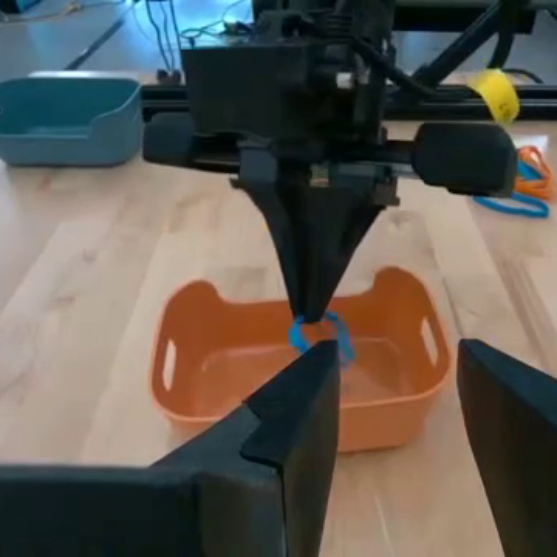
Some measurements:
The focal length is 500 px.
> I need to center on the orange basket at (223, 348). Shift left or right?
It's left for the orange basket at (223, 348).
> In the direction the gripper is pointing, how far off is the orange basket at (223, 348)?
19.4cm forward.
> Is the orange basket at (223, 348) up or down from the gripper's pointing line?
It's down.
